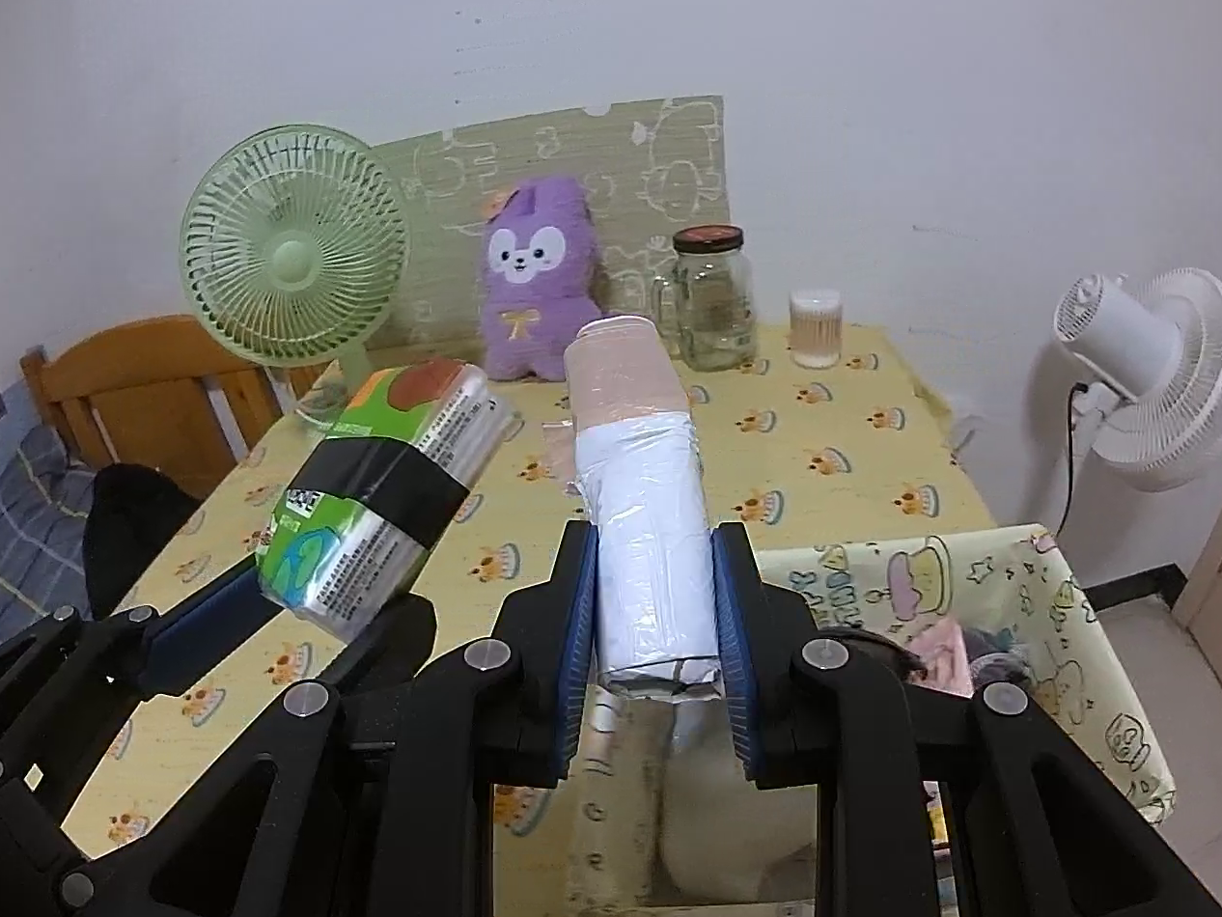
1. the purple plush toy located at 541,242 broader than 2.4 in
yes
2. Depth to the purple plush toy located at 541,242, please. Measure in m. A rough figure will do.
0.62 m
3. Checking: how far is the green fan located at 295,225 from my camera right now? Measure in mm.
420 mm
